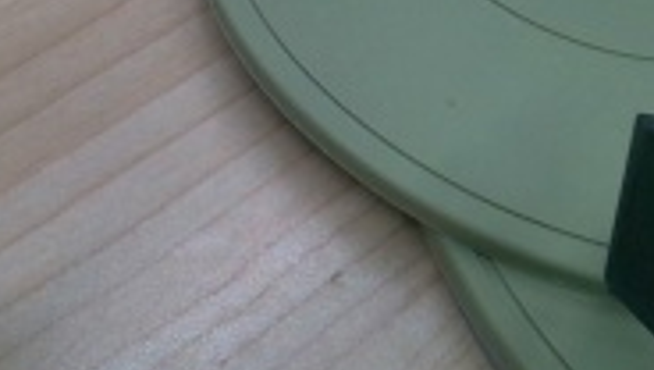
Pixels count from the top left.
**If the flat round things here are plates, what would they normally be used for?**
Eating

**How much distance lies between the spot at pixel (424,104) and the overlap at (467,233), point to point? [centimeters] Just the number.**
2.1

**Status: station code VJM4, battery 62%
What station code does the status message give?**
Station code VJM4

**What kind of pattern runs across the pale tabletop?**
Woodgrain

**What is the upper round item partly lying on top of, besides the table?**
It is partly on top of another green disc.

